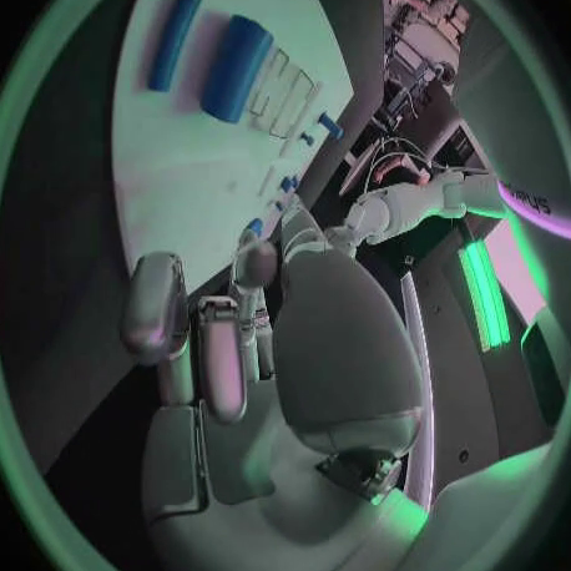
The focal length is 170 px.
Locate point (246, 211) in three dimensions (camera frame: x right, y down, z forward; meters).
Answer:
(-0.069, -0.105, 0.280)

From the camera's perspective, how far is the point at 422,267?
218.5 centimetres

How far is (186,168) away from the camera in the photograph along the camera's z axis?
126 mm

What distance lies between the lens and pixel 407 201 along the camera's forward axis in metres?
0.346

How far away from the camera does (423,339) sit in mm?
1645

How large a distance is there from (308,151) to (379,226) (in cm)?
21.8

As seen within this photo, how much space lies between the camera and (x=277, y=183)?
0.296 metres

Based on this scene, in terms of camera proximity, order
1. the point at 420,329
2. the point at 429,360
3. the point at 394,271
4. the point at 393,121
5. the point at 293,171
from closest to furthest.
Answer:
the point at 293,171 < the point at 393,121 < the point at 429,360 < the point at 420,329 < the point at 394,271

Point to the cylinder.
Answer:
(235,66)

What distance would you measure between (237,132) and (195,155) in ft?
0.166

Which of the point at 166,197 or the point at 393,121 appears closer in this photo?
the point at 166,197

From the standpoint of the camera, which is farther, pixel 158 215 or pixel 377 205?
pixel 377 205

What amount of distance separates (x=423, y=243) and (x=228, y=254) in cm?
295.6

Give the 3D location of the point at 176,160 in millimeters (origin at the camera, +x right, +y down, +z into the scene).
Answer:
(-94, -86, 110)

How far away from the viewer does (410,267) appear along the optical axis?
2.399 m

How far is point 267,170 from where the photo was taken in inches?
9.41

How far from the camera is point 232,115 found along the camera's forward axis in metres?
0.092

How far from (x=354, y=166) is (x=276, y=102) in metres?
1.564
